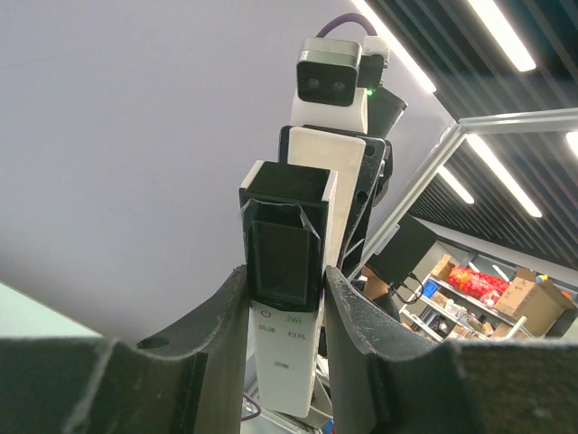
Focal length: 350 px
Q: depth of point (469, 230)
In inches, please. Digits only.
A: 196.8
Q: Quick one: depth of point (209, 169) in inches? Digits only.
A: 30.9
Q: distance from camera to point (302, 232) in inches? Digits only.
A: 4.6
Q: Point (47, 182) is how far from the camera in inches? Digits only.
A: 27.5
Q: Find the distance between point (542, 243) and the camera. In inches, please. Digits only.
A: 157.6
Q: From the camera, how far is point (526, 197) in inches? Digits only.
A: 135.2
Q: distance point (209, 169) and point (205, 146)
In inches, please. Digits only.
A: 2.0
